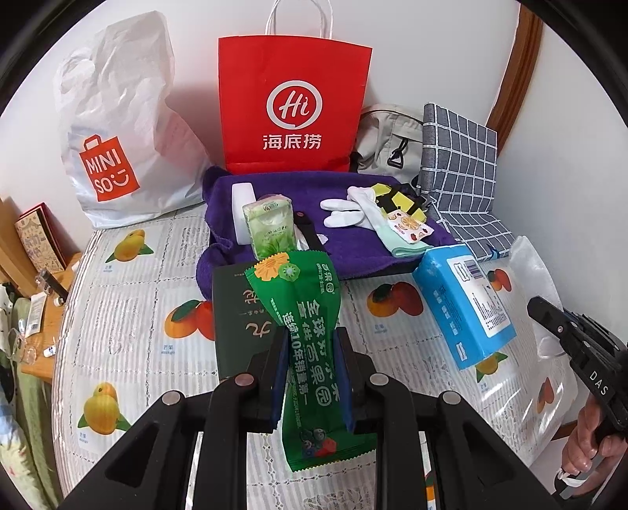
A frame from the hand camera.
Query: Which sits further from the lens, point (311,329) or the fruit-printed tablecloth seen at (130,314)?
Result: I'd go with the fruit-printed tablecloth seen at (130,314).
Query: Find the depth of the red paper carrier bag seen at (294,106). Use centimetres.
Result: I'd say 30.4 cm.
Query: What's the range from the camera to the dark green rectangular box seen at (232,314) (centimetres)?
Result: About 19.7 cm from the camera.
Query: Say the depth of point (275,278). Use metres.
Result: Looks like 0.132 m.
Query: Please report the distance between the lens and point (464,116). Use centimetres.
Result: About 45.6 cm from the camera.
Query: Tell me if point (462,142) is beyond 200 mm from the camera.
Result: yes
